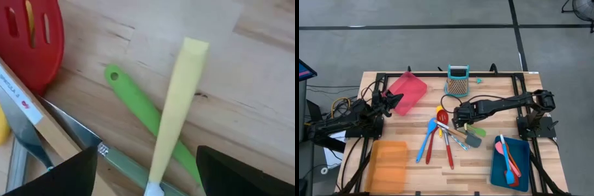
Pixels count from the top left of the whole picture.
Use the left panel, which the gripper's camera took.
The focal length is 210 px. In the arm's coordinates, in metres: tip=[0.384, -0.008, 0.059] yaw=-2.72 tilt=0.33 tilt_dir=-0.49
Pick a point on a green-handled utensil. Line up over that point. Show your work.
Green-handled utensil: pixel (138, 107)
Spot straight below the gripper: (155, 135)
Gap right in the image ≈ -0.016 m
Gap up in the image ≈ 0.020 m
Image right, in the arm's axes = (cos(yaw), sin(yaw)) = (cos(-2.72), sin(-2.72)) = (-0.912, -0.409)
Image up, in the arm's axes = (-sin(yaw), cos(yaw)) = (0.409, -0.912)
Move = gap right · image right + gap up · image up = -0.016 · (-0.912, -0.409) + 0.020 · (0.409, -0.912) = (0.023, -0.012) m
Target = tip + move = (0.384, -0.008) + (0.023, -0.012) = (0.407, -0.020) m
Distance to move = √(0.023² + (-0.012)²) = 0.026 m
Lined up before moving (within 0.02 m)? 0.026 ≥ 0.02, so no
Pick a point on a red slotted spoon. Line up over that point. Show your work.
Red slotted spoon: pixel (27, 39)
Spot straight below the gripper: (155, 135)
Gap right in the image ≈ -0.105 m
Gap up in the image ≈ 0.076 m
Image right, in the arm's axes = (cos(yaw), sin(yaw)) = (cos(-2.72), sin(-2.72)) = (-0.912, -0.409)
Image up, in the arm's axes = (-sin(yaw), cos(yaw)) = (0.409, -0.912)
Move = gap right · image right + gap up · image up = -0.105 · (-0.912, -0.409) + 0.076 · (0.409, -0.912) = (0.127, -0.026) m
Target = tip + move = (0.384, -0.008) + (0.127, -0.026) = (0.511, -0.034) m
Distance to move = √(0.127² + (-0.026)²) = 0.130 m
Lined up before moving (within 0.02 m)? 0.130 ≥ 0.02, so no
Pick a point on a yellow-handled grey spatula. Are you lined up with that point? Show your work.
Yellow-handled grey spatula: pixel (177, 110)
Spot straight below the gripper: (155, 135)
Gap right in the image ≈ 0.015 m
Gap up in the image ≈ 0.019 m
Image right, in the arm's axes = (cos(yaw), sin(yaw)) = (cos(-2.72), sin(-2.72)) = (-0.912, -0.409)
Image up, in the arm's axes = (-sin(yaw), cos(yaw)) = (0.409, -0.912)
Move = gap right · image right + gap up · image up = 0.015 · (-0.912, -0.409) + 0.019 · (0.409, -0.912) = (-0.006, -0.023) m
Target = tip + move = (0.384, -0.008) + (-0.006, -0.023) = (0.378, -0.031) m
Distance to move = √((-0.006)² + (-0.023)²) = 0.024 m
Lined up (within 0.02 m)? 0.024 ≥ 0.02, so no
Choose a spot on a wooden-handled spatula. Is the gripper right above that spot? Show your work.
Wooden-handled spatula: pixel (18, 97)
Spot straight below the gripper: (155, 135)
Gap right in the image ≈ -0.108 m
Gap up in the image ≈ 0.028 m
Image right, in the arm's axes = (cos(yaw), sin(yaw)) = (cos(-2.72), sin(-2.72)) = (-0.912, -0.409)
Image up, in the arm's axes = (-sin(yaw), cos(yaw)) = (0.409, -0.912)
Move = gap right · image right + gap up · image up = -0.108 · (-0.912, -0.409) + 0.028 · (0.409, -0.912) = (0.110, 0.019) m
Target = tip + move = (0.384, -0.008) + (0.110, 0.019) = (0.494, 0.011) m
Distance to move = √(0.110² + 0.019²) = 0.112 m
Lined up (within 0.02 m)? 0.112 ≥ 0.02, so no
